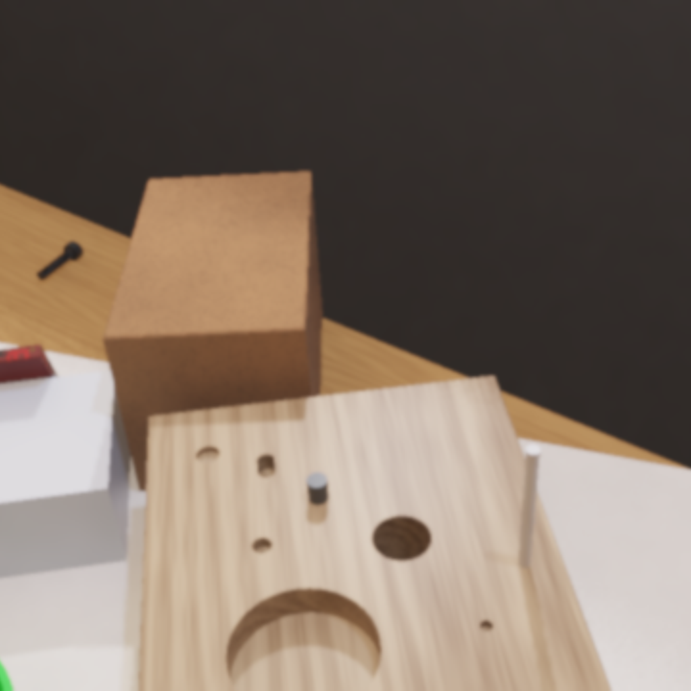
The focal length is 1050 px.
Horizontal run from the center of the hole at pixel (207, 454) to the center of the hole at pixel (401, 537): 9 cm
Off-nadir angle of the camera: 52°
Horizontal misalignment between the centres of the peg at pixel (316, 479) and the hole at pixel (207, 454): 5 cm
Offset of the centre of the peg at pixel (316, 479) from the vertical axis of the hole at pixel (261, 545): 3 cm
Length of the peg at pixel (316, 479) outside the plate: 1 cm
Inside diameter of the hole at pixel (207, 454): 1 cm
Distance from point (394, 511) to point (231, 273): 14 cm
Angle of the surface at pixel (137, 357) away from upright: 0°
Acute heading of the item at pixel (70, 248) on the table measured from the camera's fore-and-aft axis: 30°
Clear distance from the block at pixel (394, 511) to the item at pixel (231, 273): 1 cm
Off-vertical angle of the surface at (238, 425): 90°
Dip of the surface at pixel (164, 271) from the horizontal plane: 0°
